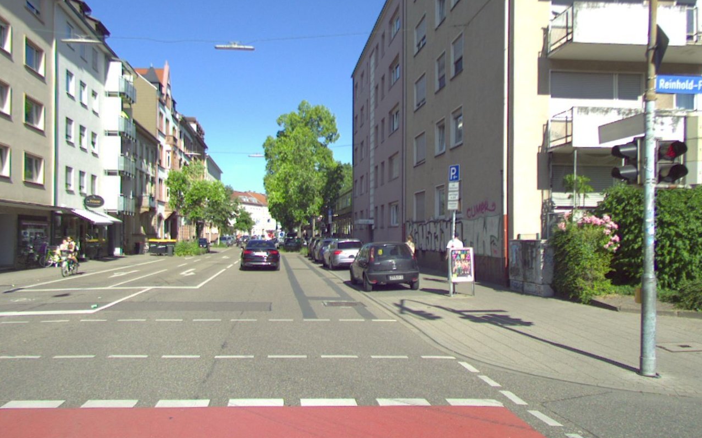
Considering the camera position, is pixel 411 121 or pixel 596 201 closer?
pixel 596 201

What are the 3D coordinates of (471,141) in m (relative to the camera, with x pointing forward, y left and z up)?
(20.09, -4.30, 2.71)

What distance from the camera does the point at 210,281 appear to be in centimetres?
1957

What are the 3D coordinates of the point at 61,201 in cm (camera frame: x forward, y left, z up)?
(3048, 1653, 97)

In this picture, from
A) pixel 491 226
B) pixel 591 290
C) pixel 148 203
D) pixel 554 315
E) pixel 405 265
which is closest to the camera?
pixel 554 315

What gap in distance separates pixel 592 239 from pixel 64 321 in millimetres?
11241

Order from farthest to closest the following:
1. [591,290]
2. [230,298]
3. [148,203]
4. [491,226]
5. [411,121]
[148,203], [411,121], [491,226], [230,298], [591,290]

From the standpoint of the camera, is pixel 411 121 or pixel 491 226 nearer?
pixel 491 226

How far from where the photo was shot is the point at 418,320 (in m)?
10.9

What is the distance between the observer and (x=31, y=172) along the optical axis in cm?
2733

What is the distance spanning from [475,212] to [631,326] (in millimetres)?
9940

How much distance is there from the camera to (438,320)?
10.7 meters

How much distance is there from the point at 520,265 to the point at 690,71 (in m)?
9.14

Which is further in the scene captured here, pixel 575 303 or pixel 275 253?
pixel 275 253

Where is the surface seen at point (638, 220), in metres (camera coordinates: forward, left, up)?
(13.10, -6.60, -0.03)

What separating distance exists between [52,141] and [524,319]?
90.3 ft

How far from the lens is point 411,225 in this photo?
28.6 m

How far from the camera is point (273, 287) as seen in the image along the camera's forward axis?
17.5 meters

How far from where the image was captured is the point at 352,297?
49.3ft

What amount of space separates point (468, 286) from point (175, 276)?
11.6m

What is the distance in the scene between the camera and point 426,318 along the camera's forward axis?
10989mm

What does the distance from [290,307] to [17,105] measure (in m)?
20.5

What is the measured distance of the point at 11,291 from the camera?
16224 mm
